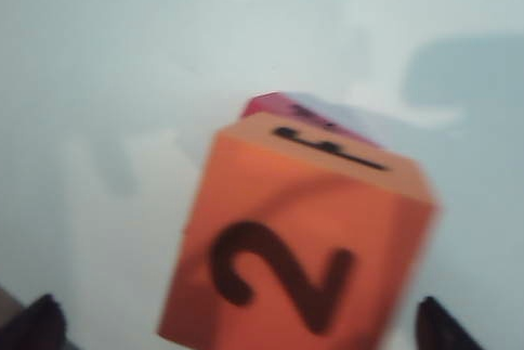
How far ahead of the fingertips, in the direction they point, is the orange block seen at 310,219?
Along the gripper's pointing direction, the orange block seen at 310,219 lies ahead of the fingertips by 0.6 inches.
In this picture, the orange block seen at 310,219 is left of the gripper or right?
The lateral correction needed for the orange block seen at 310,219 is to the right.
